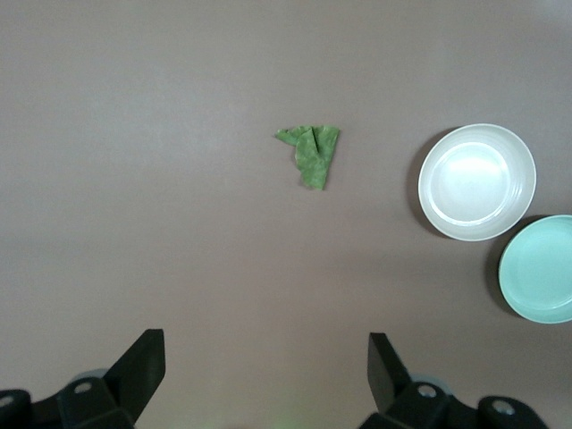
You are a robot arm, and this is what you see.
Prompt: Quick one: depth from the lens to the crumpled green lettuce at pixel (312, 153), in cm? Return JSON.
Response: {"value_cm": 59.3}

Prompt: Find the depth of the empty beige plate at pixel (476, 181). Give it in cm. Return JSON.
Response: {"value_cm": 59.7}

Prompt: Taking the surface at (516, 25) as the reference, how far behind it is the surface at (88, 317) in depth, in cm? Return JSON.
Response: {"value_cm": 9.2}

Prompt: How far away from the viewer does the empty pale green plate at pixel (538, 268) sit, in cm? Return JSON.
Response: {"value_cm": 61.9}

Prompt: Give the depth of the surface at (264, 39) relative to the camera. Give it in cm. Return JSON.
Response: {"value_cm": 57.4}

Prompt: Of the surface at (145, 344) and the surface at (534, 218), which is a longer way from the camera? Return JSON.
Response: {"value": "surface at (534, 218)"}

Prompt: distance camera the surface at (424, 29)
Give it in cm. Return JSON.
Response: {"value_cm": 56.7}

